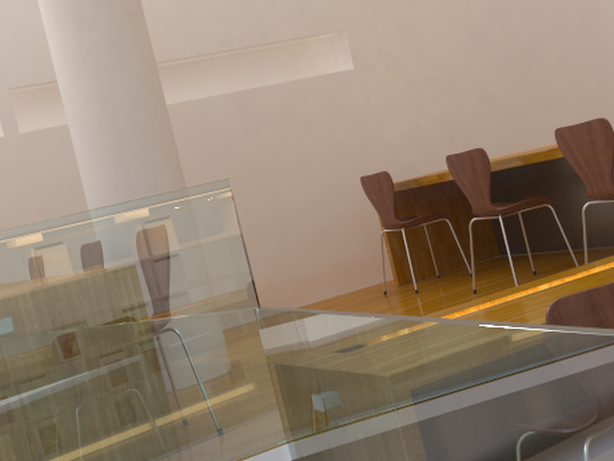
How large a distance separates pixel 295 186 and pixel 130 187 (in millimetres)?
2400

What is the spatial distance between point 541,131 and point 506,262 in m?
1.60

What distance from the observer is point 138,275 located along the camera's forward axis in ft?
10.8

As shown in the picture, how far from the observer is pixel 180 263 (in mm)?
3352

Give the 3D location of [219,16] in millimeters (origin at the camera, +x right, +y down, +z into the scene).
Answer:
(-535, -1314, 7325)

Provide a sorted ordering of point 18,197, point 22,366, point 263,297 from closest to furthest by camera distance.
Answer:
1. point 22,366
2. point 18,197
3. point 263,297

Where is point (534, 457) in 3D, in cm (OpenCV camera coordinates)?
(37, 37, 191)

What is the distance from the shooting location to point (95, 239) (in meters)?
3.26

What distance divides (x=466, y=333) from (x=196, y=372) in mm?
1435

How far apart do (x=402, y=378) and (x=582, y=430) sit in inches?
27.9

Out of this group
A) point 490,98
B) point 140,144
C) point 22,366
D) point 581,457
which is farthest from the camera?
point 490,98

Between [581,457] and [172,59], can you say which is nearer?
[581,457]

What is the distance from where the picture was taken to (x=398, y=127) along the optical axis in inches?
304

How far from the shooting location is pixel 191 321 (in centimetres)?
335

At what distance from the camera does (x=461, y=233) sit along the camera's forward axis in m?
7.26

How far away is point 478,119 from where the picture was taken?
795 centimetres

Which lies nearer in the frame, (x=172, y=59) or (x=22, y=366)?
(x=22, y=366)

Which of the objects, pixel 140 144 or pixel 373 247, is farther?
pixel 373 247

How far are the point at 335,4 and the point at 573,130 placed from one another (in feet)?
10.6

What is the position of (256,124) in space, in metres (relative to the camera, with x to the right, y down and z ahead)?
(-0.31, -0.65, 7.37)

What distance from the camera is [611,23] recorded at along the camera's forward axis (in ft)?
27.6

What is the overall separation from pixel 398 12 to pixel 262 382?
4.79 metres

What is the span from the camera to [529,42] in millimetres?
8140
